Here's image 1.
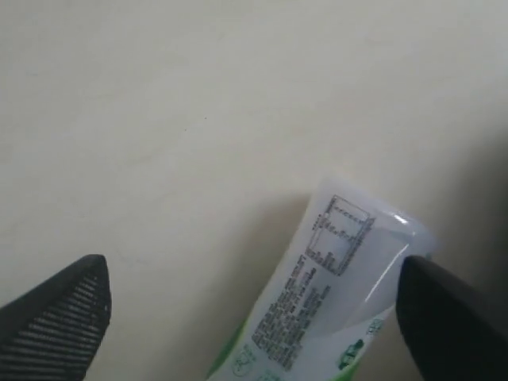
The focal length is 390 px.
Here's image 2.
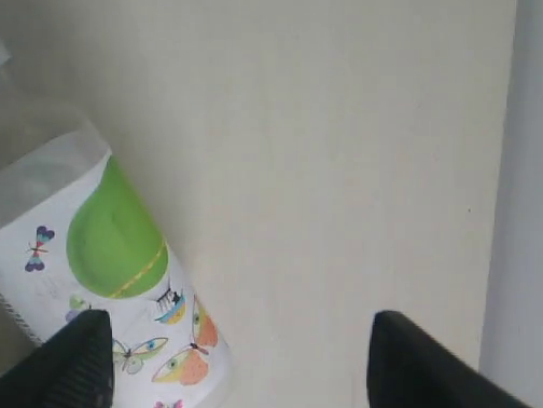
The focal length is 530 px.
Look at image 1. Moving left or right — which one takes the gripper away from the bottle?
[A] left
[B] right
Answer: [A]
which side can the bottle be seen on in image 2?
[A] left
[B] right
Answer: [A]
